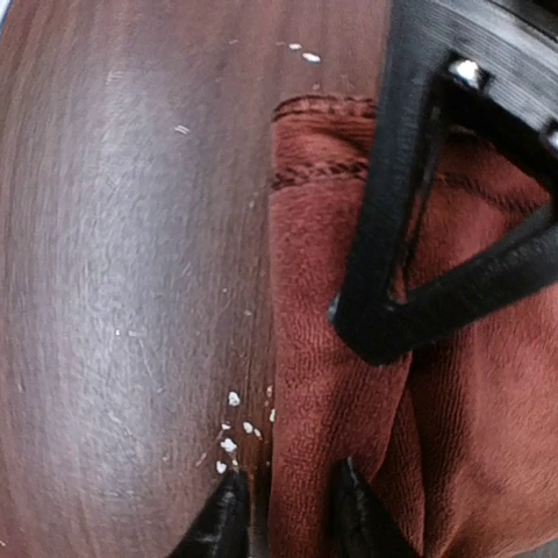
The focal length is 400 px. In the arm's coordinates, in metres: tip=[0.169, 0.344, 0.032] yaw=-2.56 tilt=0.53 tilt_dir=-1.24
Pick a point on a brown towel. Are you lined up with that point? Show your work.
Brown towel: at (508, 435)
Spot straight below the gripper: (292, 487)
Error right in the picture ≈ 0.076 m
Error up in the picture ≈ 0.001 m
Picture right, in the arm's axes = (cos(yaw), sin(yaw)) = (cos(-2.56), sin(-2.56)) = (-0.836, -0.549)
Picture up, in the arm's axes = (-sin(yaw), cos(yaw)) = (0.549, -0.836)
Move = error right * picture right + error up * picture up = 0.076 * (-0.836, -0.549) + 0.001 * (0.549, -0.836) = (-0.063, -0.043) m
New position = tip + move = (0.169, 0.344) + (-0.063, -0.043) = (0.106, 0.301) m
Length of the move = sqrt((-0.063)^2 + (-0.043)^2) = 0.076 m
Lined up (within 0.02 m)? 0.076 >= 0.02, so no
